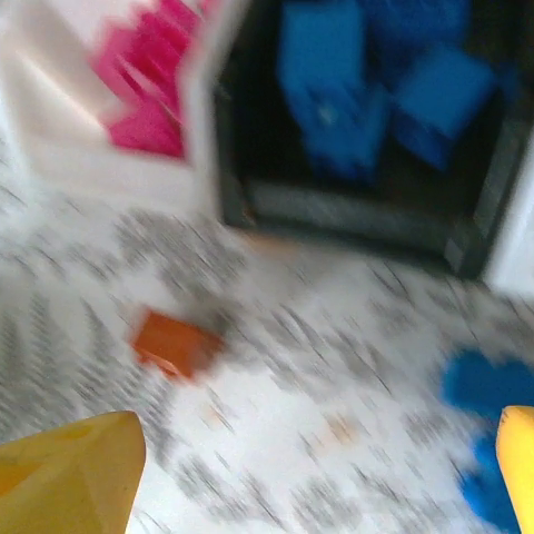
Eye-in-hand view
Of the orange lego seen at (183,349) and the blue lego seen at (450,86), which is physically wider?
blue lego
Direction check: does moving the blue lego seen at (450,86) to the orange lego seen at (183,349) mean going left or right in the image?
left
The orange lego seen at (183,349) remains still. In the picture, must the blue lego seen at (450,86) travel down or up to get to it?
down
